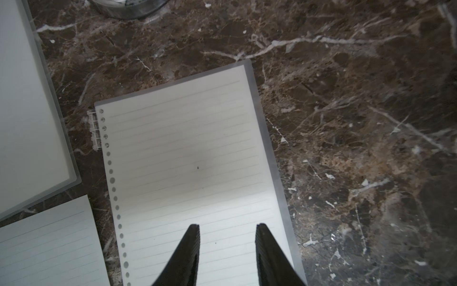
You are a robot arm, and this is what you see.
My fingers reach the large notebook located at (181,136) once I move 51 mm to the left, 11 mm up and 104 mm forward.
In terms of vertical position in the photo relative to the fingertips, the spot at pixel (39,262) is further down.
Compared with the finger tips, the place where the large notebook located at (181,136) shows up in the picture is higher.
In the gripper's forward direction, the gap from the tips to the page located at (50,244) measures 51 mm.
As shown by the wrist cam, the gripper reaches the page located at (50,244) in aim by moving down.
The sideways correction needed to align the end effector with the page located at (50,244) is 202 mm to the left.
